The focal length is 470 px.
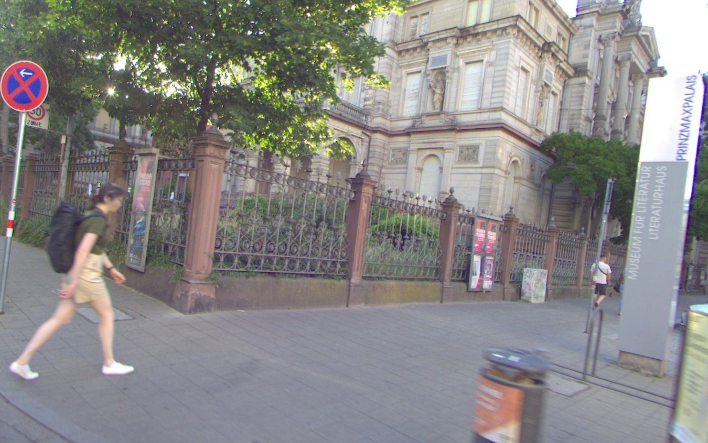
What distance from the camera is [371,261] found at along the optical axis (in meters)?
9.72

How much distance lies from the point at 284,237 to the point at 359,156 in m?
22.5

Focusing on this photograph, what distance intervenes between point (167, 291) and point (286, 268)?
2018mm

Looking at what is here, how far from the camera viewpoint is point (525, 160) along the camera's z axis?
95.5 feet

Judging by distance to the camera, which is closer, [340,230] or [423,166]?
[340,230]

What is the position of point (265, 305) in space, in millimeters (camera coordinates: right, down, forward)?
(-1433, 1312, 7518)

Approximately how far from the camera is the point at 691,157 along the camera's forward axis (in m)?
7.25

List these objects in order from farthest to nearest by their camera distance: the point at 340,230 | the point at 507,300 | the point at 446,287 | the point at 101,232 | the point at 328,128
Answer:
the point at 507,300 > the point at 446,287 > the point at 340,230 > the point at 328,128 > the point at 101,232

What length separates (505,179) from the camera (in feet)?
89.9

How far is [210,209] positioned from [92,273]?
9.19 feet

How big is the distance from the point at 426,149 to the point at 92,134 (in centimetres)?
3364

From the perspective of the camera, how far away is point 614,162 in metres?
26.5

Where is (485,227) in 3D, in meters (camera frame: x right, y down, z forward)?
(3.48, 0.15, 12.96)

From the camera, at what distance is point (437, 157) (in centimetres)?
2926

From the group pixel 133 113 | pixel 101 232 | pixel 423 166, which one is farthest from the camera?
pixel 423 166

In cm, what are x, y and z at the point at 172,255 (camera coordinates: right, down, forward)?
(-290, 52, 731)

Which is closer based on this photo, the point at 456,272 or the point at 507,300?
the point at 456,272

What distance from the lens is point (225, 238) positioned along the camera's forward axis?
8.14 meters

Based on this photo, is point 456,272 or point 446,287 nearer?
point 446,287

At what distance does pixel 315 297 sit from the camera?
8328mm

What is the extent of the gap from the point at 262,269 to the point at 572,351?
5337 millimetres

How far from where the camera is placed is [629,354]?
743 centimetres

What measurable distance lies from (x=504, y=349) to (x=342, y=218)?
443 centimetres
